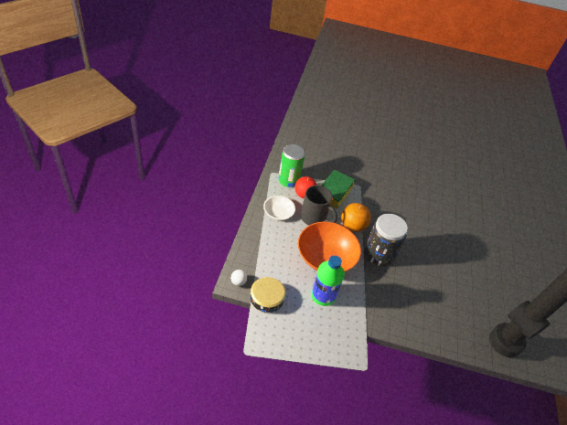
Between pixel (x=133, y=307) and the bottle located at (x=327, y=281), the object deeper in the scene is pixel (x=133, y=307).
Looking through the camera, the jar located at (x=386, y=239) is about 3.9 feet away.
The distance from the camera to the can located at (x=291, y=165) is 4.4 feet.
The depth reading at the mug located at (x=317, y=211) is 4.2 feet.
